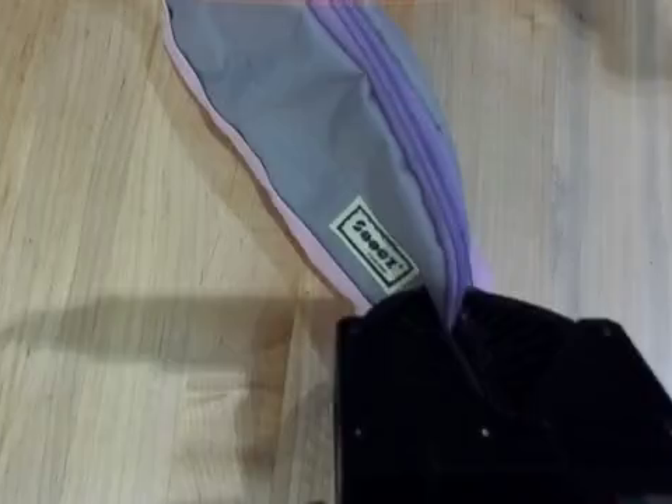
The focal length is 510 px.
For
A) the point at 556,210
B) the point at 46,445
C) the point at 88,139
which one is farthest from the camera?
the point at 556,210

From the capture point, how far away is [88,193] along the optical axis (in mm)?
244

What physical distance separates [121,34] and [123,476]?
217 millimetres

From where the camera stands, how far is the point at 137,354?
235 millimetres

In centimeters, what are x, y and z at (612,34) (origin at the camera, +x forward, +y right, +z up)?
(32.6, 17.4, 13.7)

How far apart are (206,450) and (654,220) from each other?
28.1cm

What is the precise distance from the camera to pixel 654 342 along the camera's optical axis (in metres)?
0.291

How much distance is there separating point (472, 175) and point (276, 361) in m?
0.149

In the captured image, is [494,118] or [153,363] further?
[494,118]

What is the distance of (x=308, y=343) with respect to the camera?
9.91 inches

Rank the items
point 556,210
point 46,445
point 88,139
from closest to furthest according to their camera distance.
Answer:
point 46,445 < point 88,139 < point 556,210

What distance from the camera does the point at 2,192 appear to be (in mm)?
237

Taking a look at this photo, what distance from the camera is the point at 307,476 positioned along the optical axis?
0.787ft

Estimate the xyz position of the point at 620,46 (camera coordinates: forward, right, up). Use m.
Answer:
(0.325, 0.179, 0.129)

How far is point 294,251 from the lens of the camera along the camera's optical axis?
0.849ft

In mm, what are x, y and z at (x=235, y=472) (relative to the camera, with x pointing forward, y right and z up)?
(234, -46, -102)

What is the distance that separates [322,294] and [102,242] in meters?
0.109

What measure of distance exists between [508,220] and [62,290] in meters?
0.232

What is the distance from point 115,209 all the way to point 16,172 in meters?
0.049

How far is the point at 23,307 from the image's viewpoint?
0.229 metres

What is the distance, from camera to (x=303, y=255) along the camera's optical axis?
0.259 metres

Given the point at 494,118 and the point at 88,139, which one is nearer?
the point at 88,139

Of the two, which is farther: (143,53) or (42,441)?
(143,53)
